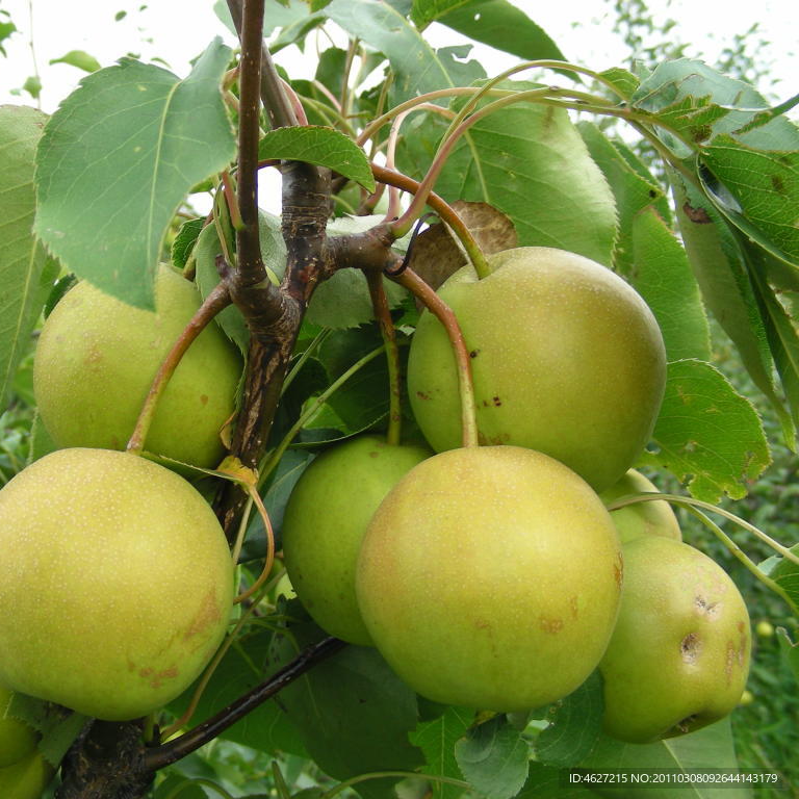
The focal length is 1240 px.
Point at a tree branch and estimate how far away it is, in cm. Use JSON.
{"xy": [239, 705], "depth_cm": 39.2}
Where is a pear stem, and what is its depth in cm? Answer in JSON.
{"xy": [457, 349], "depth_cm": 34.7}
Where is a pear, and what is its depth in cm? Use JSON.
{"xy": [97, 583], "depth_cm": 31.2}
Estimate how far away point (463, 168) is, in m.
0.429
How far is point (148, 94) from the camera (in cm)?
31.8
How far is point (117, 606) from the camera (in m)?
0.312
